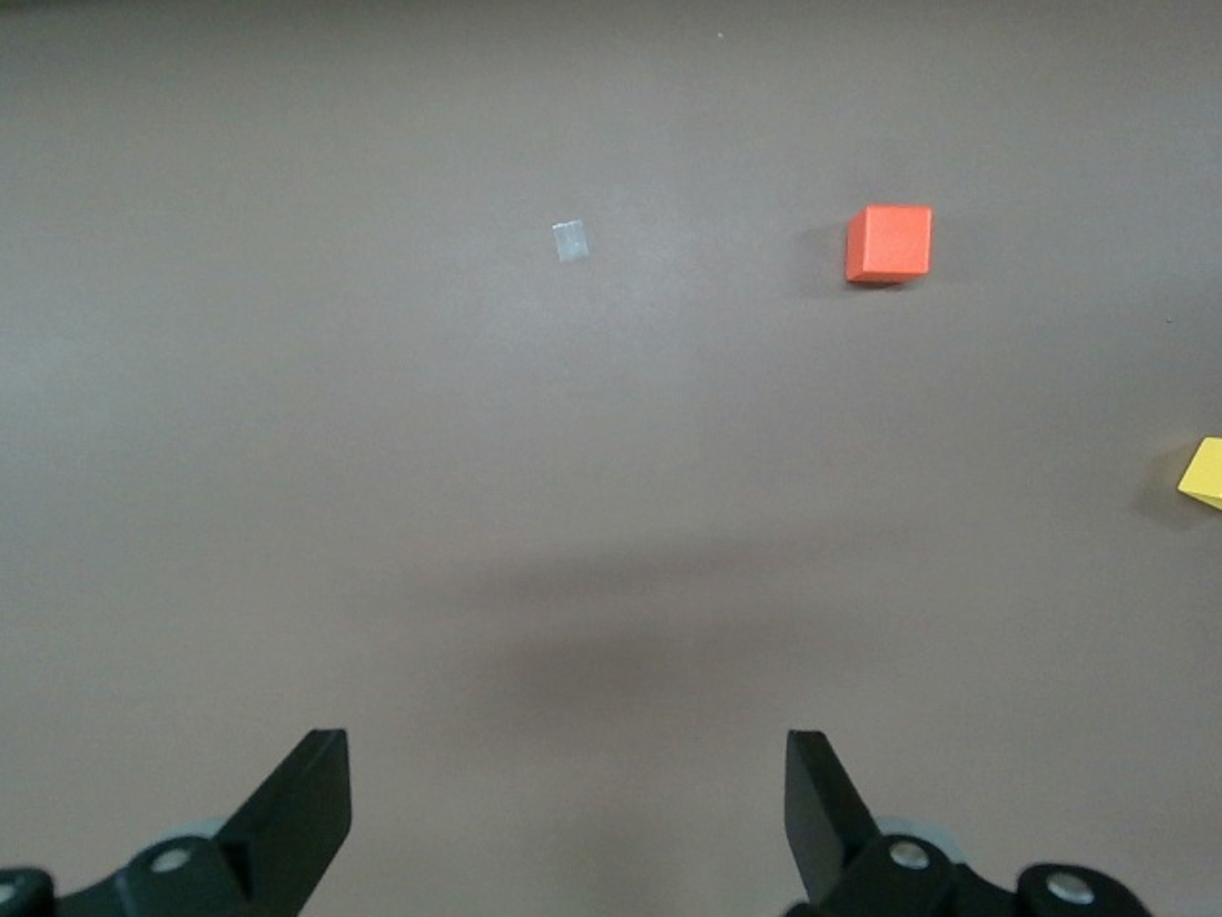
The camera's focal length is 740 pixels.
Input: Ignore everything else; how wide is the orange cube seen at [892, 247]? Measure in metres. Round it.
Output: 0.06 metres
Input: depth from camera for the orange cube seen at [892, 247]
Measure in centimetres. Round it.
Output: 54 centimetres
